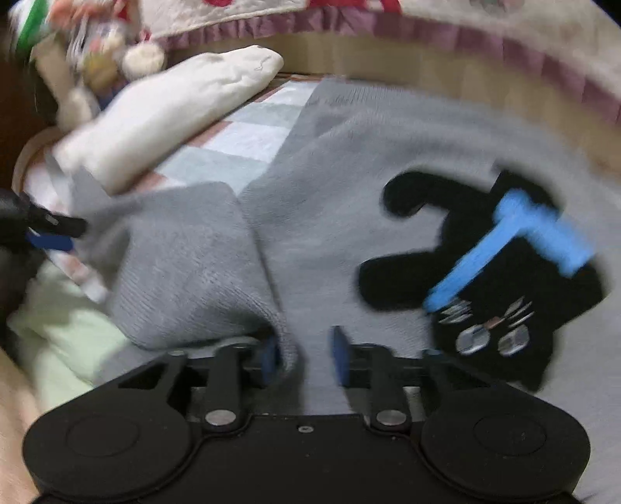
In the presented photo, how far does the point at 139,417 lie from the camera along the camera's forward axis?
0.050 meters

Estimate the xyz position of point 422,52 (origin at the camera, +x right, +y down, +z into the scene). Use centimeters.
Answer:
(16.5, -30.6, 29.7)

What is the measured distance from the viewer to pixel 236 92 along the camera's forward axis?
1.326 feet

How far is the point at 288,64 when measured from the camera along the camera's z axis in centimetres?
44.6

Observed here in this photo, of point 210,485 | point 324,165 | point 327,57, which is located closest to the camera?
point 210,485

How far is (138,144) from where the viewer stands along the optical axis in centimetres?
33.7

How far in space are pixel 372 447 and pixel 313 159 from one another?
24.4cm

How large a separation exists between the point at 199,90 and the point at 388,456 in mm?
510

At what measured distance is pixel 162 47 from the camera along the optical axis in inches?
19.65

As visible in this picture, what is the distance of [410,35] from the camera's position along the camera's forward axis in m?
0.281

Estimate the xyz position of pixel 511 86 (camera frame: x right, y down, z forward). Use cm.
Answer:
(27.4, -24.3, 25.2)

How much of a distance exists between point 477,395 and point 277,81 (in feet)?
1.822

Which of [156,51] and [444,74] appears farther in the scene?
[156,51]

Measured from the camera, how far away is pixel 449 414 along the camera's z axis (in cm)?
5.3

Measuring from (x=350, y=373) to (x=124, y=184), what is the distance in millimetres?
397

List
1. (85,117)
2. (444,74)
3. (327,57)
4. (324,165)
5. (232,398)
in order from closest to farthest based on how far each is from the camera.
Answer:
(232,398)
(324,165)
(444,74)
(327,57)
(85,117)

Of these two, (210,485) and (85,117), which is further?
(85,117)

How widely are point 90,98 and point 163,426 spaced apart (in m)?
0.811

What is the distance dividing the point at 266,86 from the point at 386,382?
51.5 centimetres

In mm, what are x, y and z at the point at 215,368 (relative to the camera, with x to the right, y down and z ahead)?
(-26, 29, 79)

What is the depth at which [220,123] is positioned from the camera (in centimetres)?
40.2

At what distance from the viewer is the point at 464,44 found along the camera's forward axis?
0.244 m

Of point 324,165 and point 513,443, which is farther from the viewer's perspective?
point 324,165
